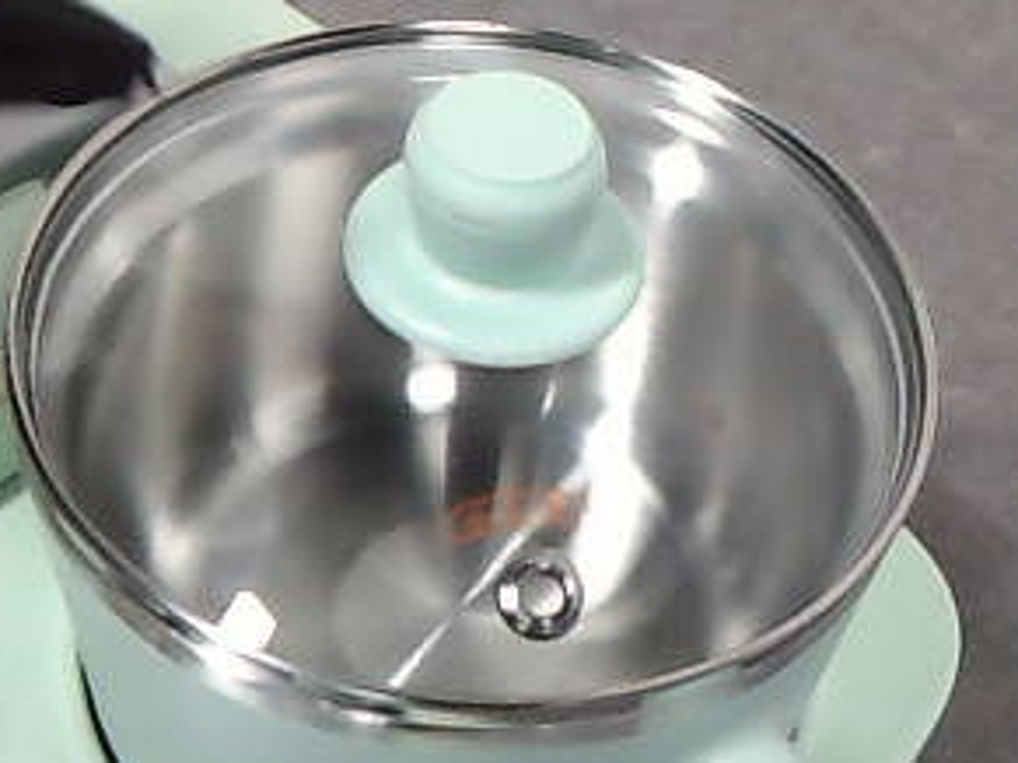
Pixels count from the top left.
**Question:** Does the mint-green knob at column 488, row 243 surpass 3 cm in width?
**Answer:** yes

